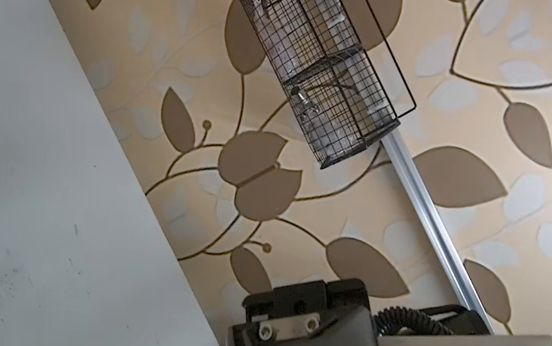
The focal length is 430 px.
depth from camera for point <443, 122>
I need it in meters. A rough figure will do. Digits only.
0.67

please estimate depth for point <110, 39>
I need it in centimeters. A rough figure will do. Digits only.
78

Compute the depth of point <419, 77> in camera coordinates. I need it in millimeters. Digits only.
667

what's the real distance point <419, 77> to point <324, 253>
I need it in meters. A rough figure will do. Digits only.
0.32

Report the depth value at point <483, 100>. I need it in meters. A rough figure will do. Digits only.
0.65

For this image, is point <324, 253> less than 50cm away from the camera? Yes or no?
no

